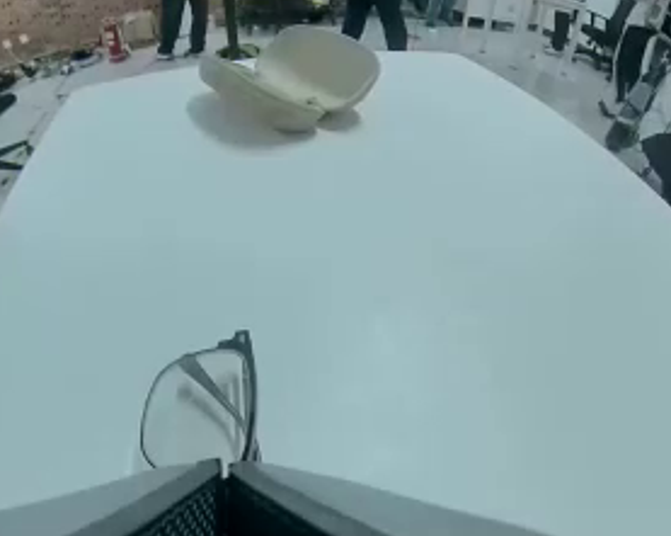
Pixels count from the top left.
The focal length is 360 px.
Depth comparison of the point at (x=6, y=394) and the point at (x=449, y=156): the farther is the point at (x=449, y=156).
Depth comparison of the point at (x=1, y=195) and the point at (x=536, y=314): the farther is the point at (x=1, y=195).
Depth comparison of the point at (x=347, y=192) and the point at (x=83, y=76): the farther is the point at (x=83, y=76).
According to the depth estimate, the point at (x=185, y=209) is 24.1 centimetres from the camera.
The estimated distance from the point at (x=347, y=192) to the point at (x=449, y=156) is 11.3 centimetres.
